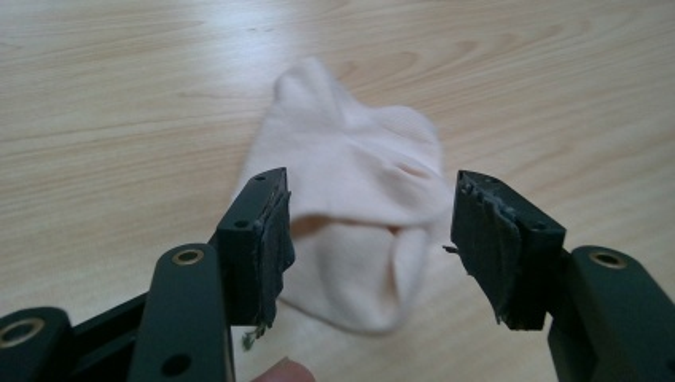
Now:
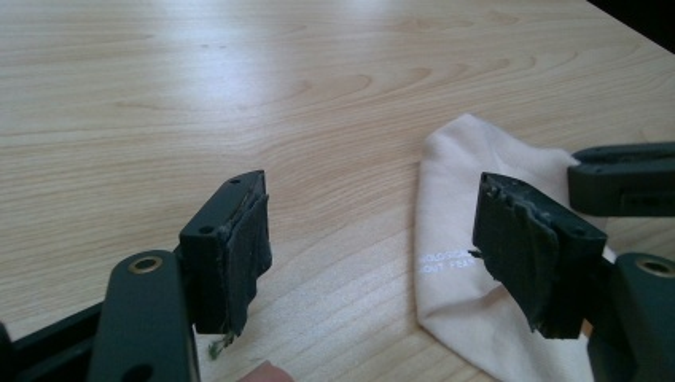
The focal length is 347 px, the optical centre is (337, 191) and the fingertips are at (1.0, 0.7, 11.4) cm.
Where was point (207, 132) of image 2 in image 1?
[262, 119]
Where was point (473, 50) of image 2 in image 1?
[521, 16]
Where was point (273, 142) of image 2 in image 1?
[321, 127]
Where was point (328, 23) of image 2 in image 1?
out of view
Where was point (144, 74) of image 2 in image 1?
[200, 62]
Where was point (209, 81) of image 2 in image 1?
[259, 67]
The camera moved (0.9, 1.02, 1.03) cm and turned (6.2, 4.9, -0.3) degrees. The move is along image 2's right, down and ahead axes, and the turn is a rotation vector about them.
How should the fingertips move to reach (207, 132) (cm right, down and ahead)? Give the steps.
In image 1: (262, 119)
Lens distortion: small
With the camera's turn undone = (262, 119) rotated by (-6.2, -4.9, 0.3) degrees = (232, 156)
Parallax in x = 232 - 207 = 25 px
Pixels from centre = 232 - 337 = -105 px
Depth = (focal length × move right - pixels from centre × move ahead) / parallax = (347 × 0.9 - (-105) × 1.03) / 25 = (312.3 - (-108.15)) / 25 = 420.45 / 25 = 16.8 cm
Right of the camera = (x - centre x) × depth / focal length = (207 - 337) × 16.8 / 347 = -6.3 cm
Down from the camera = (y - centre y) × depth / focal length = (132 - 191) × 16.8 / 347 = -2.9 cm
Offset = (right, down, depth) - fingertips = (-6.3, -2.9, 16.8) - (1.0, 0.7, 11.4) = (-7.3, -3.6, 5.4) cm
Would closing now pinch that exact spot? no
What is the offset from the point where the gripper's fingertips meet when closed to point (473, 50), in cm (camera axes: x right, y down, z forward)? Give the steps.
In image 1: (521, 16)
Lens distortion: small
With the camera's turn undone = (521, 16) rotated by (-6.2, -4.9, 0.3) degrees = (478, 67)
Parallax in y = 67 - 50 = 17 px
Pixels from centre = 67 - 191 = -124 px
Depth = (focal length × move down - pixels from centre × move ahead) / parallax = (347 × 1.02 - (-124) × 1.03) / 17 = (353.94 - (-127.72)) / 17 = 481.66 / 17 = 28.3 cm
Right of the camera ≈ 11.2 cm
Down from the camera ≈ -11.7 cm
Offset = (right, down, depth) - fingertips = (11.2, -11.7, 28.3) - (1.0, 0.7, 11.4) = (10.2, -12.4, 16.9) cm
Would closing now pinch that exact spot? no
